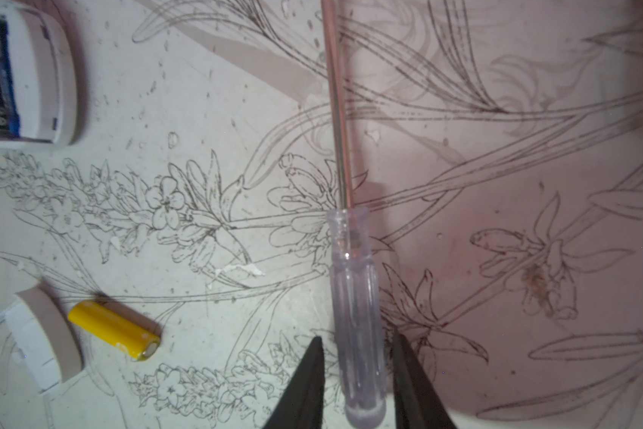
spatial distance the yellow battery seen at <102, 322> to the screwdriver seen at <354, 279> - 12.4 cm
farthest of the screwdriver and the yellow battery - the yellow battery
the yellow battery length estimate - 4.4 cm
